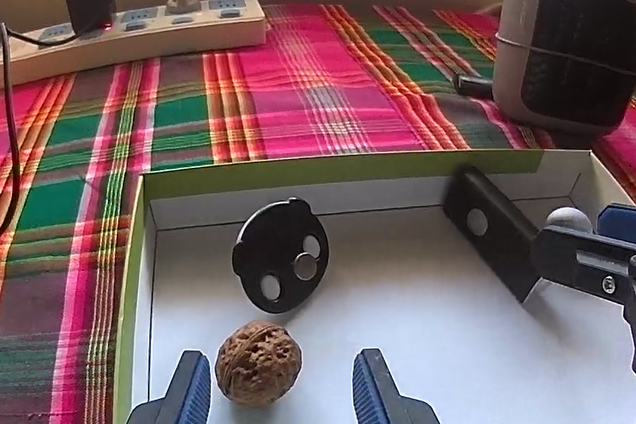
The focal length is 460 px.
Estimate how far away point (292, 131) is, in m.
0.275
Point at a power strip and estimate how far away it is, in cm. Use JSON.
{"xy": [131, 36], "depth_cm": 34.3}
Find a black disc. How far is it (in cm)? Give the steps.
Position in the image: (279, 254)
Edge pixels: (257, 211), (306, 300)
Span in pixels = √((306 - 257)² + (300 - 211)²) = 102 px
True span ≈ 4.1 cm
Distance = focal length · true span / span in pixels = 460 · 4.1 / 102 = 18.5 cm
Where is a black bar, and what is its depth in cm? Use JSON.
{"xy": [489, 223], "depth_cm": 19.4}
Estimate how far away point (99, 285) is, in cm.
19.6
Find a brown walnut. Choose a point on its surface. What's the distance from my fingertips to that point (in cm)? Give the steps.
Where the fingertips would meet: pixel (279, 365), depth ≈ 13.1 cm
Brown walnut: pixel (259, 365), depth ≈ 14.4 cm
Forward = object depth - fingertip depth = 14.4 - 13.1 = 1.3 cm
Right of the fingertips ≈ -0.6 cm
Down from the fingertips ≈ 0.3 cm
Distance = √(forward² + right² + down²) = √(1.3² + (-0.6)² + 0.3²) = 1.5 cm
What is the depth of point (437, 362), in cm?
16.9
